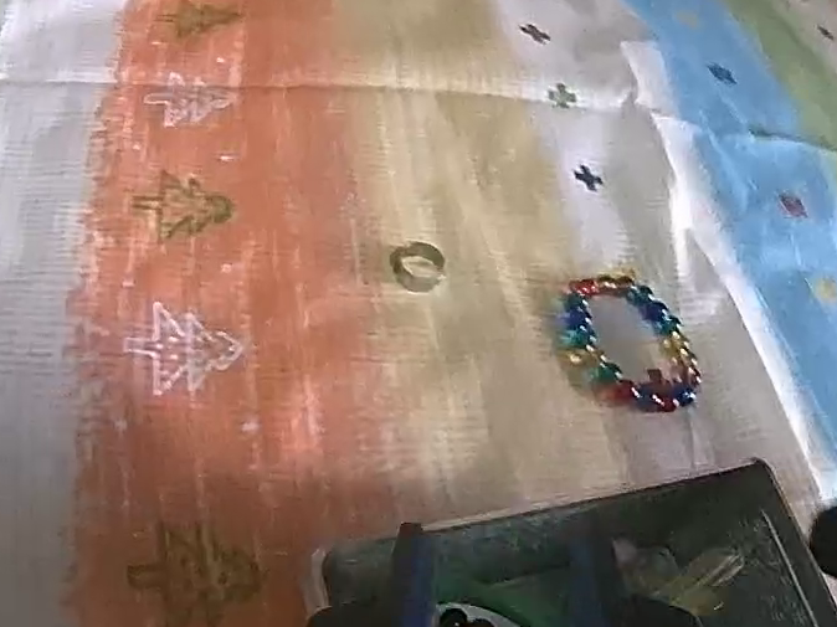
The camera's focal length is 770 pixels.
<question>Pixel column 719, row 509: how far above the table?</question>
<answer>It's 0.060 m up.</answer>
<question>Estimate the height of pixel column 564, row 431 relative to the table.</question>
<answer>Its height is 0.000 m.</answer>
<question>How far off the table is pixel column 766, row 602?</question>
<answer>Its height is 0.059 m.</answer>
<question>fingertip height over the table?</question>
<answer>I'd estimate 0.117 m.</answer>
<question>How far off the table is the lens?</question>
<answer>The camera is at 0.239 m.</answer>
